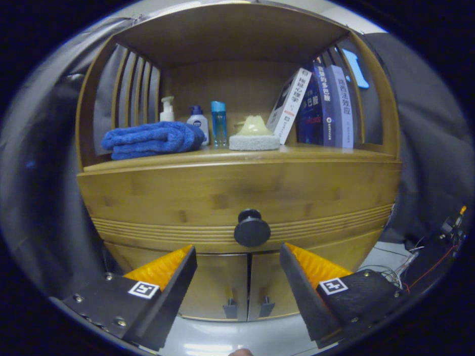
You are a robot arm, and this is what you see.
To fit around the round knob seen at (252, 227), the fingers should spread 3.6 cm.
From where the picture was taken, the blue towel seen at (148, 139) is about 22.9 cm away.
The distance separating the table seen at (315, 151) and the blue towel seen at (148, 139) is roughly 25.4 cm.
